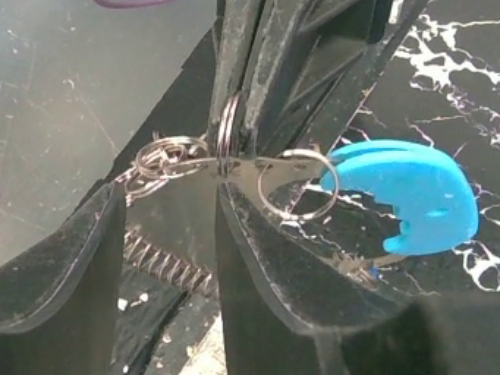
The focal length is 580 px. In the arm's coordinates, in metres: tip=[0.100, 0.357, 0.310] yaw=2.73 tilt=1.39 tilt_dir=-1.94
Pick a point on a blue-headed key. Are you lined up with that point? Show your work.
Blue-headed key: at (411, 177)
Where the gripper would land if lowered vertically: (174, 205)
Offset right in the picture ≈ 0.066 m
Offset up in the picture ≈ 0.014 m
Picture right, in the arm's axes = (cos(yaw), sin(yaw)) = (cos(2.73), sin(2.73)) = (-0.916, 0.400)
Picture up, in the arm's axes = (-sin(yaw), cos(yaw)) = (-0.400, -0.916)
Move = offset right · picture right + offset up · picture up = 0.066 · (-0.916, 0.400) + 0.014 · (-0.400, -0.916) = (-0.066, 0.014) m
Target = tip + move = (0.100, 0.357) + (-0.066, 0.014) = (0.034, 0.371) m
Length of the move = √((-0.066)² + 0.014²) = 0.067 m
Lined up (within 0.02 m)? 0.067 ≥ 0.02, so no
